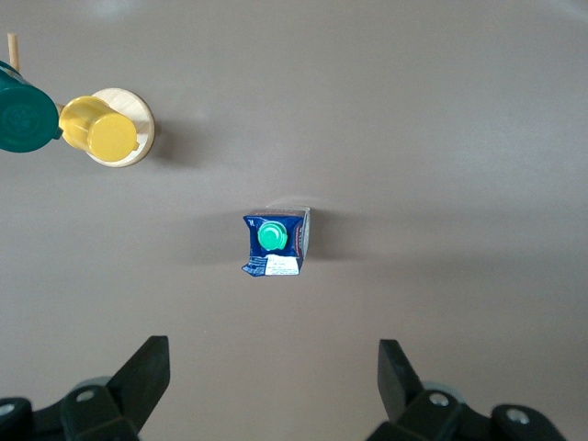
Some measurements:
Input: If you measured from the camera, would the green cap at x=276, y=242 or the point at x=149, y=277 be closer?
Output: The green cap at x=276, y=242.
Input: What's the distance from my viewpoint to the point at x=153, y=37?
Output: 591 mm.
Input: What's the camera depth reading for the point at x=293, y=306?
Output: 628 mm.
Input: Give the depth of the point at x=473, y=401 relative to the camera.
Output: 625 mm.
Input: How far away from the viewer does the point at x=534, y=217 sit?
Output: 582 mm.
